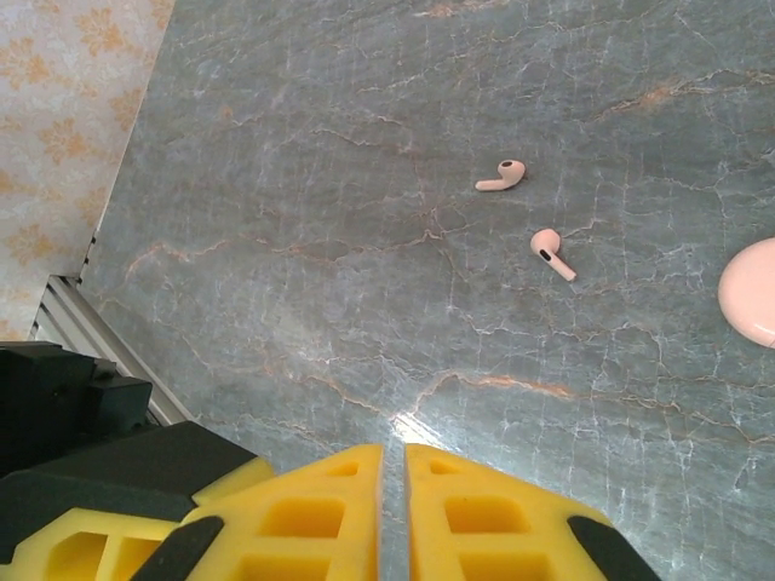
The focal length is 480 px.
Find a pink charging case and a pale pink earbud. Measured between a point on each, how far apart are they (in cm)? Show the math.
Pink charging case: pixel (746, 285), depth: about 20.6 cm
Pale pink earbud: pixel (512, 170), depth: about 27.9 cm
Offset in the image plane: about 10.8 cm
Depth offset = 27.9 - 20.6 = 7.3 cm
Straight-line distance = sqrt(offset in the image plane^2 + depth offset^2) = sqrt(10.8^2 + 7.3^2) = 13.0 cm
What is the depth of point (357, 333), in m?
0.345
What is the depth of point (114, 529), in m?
0.096
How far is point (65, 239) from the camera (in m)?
0.643
